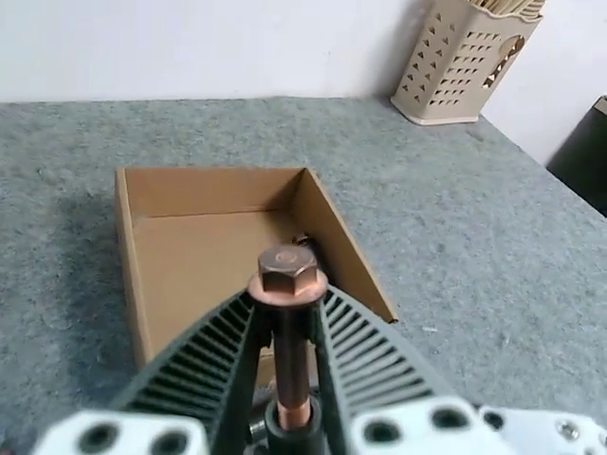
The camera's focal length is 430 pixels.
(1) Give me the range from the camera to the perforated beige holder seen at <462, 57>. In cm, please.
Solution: Approximately 58.5 centimetres.
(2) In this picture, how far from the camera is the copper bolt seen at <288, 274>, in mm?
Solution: I'd estimate 111 millimetres.
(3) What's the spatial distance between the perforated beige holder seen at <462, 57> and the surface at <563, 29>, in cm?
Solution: roughly 30.7 centimetres
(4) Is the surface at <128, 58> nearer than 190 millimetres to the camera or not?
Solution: No.
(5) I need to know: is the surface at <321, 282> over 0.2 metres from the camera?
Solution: No.
